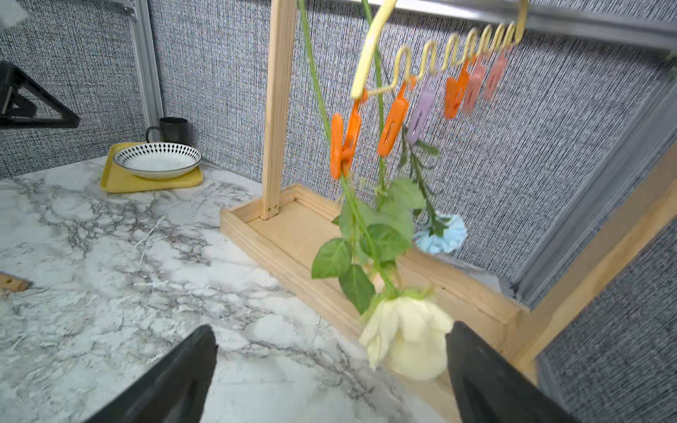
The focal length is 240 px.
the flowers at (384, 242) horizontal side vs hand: right
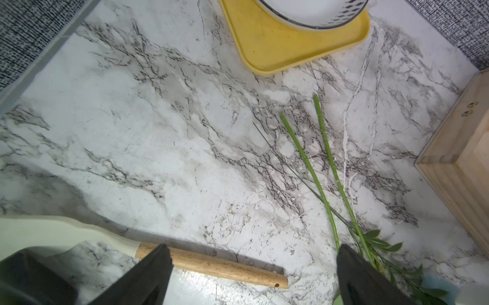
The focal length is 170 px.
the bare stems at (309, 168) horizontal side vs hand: right
